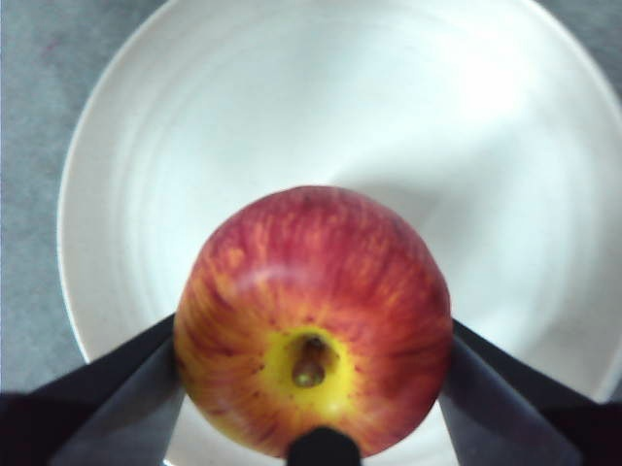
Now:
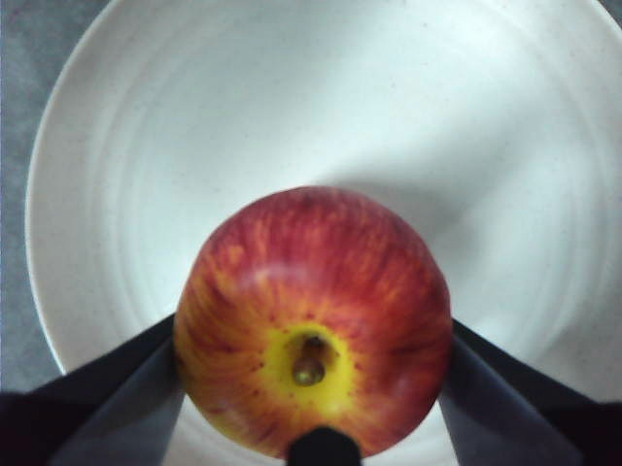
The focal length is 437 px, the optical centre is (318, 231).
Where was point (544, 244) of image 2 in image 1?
[528, 243]
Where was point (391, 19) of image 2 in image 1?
[381, 43]
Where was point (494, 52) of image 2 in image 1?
[475, 69]
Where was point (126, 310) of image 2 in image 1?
[146, 310]
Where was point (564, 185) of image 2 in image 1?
[544, 188]
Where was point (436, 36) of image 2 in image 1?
[422, 56]
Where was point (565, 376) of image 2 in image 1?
[552, 367]
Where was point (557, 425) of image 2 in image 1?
on the gripper
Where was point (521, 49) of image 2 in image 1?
[500, 65]
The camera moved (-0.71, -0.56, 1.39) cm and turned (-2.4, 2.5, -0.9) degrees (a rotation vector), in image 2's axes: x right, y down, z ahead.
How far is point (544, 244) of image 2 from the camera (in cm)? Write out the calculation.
Match in image 1: (528, 243)
Lens distortion: small
Corrected for the turn = (528, 243) rotated by (2.4, -2.5, 0.9) degrees = (505, 228)
Parallax in x = 505 - 544 = -39 px
Pixels from centre = 505 - 318 = 187 px
Depth = (focal length * move right - pixels from centre * move ahead) / parallax = (437 * (-0.71) - 187 * 1.39) / (-39) = (-310.27 - 259.93) / (-39) = -570.2 / (-39) = 14.6 cm
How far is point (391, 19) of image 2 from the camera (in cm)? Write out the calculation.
Match in image 1: (381, 43)
Lens distortion: small
Corrected for the turn = (381, 43) rotated by (2.4, -2.5, 0.9) degrees = (366, 23)
Parallax in x = 366 - 391 = -25 px
Pixels from centre = 366 - 318 = 48 px
Depth = (focal length * move right - pixels from centre * move ahead) / parallax = (437 * (-0.71) - 48 * 1.39) / (-25) = (-310.27 - 66.72) / (-25) = -376.99 / (-25) = 15.1 cm
